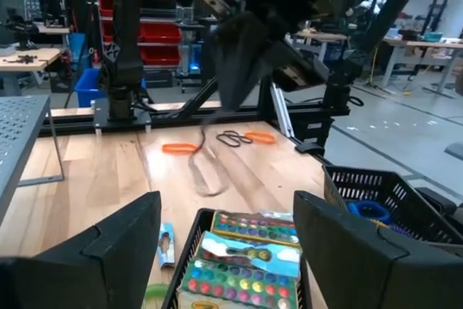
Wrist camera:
1. How far should you strafe to line up with the black slatted basket at (352, 184), in cm?
Approximately 22 cm right.
2. Along the gripper's pointing direction, how far is the fingertip plane from the black slatted basket at (352, 184), in cm?
Something like 29 cm.
